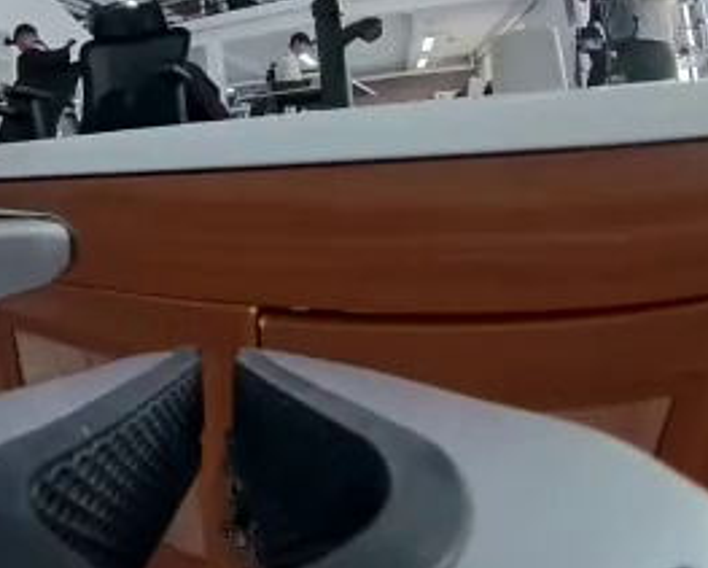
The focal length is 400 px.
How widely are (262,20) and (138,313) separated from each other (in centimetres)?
707.8

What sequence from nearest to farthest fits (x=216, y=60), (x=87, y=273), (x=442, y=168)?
1. (x=442, y=168)
2. (x=87, y=273)
3. (x=216, y=60)

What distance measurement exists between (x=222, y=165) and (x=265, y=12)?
7.059 meters

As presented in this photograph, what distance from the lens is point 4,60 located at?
8.797 ft

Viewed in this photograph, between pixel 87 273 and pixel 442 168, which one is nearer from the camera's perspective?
pixel 442 168

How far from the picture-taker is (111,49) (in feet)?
4.598

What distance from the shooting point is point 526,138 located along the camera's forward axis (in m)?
0.185

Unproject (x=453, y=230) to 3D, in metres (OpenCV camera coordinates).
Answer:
(0.048, -0.024, 0.202)

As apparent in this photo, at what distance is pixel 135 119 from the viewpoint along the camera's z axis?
143.9cm

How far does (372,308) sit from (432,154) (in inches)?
3.18

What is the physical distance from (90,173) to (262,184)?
0.122 metres

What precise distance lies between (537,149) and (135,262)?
0.228 metres

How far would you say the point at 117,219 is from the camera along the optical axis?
0.220 m

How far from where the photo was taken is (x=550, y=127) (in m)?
0.183

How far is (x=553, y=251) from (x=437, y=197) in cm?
6.1

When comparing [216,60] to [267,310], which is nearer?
[267,310]

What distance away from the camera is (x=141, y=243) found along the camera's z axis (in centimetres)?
22.3

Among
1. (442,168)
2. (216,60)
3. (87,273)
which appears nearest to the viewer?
(442,168)

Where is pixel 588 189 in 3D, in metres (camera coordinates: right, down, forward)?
(0.111, -0.037, 0.190)

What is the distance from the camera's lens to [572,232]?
0.646 feet

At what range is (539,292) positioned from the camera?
20.7 centimetres

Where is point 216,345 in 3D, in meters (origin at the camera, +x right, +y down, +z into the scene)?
(-0.078, 0.039, 0.238)

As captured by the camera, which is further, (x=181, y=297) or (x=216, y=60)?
(x=216, y=60)
